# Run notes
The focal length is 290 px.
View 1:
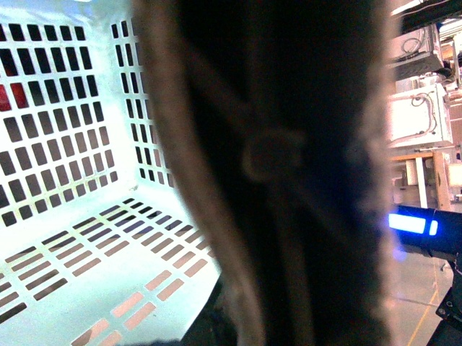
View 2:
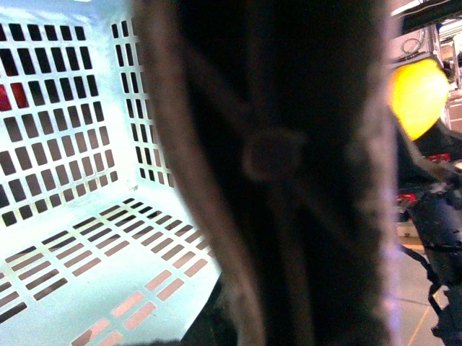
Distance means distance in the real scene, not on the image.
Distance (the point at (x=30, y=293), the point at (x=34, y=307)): 1.7 centimetres
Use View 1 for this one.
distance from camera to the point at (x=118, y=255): 26.6 centimetres
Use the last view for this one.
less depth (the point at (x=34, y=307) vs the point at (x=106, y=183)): the point at (x=34, y=307)
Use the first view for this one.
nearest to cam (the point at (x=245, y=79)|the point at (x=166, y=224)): the point at (x=245, y=79)
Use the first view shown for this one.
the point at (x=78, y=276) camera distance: 24.7 centimetres
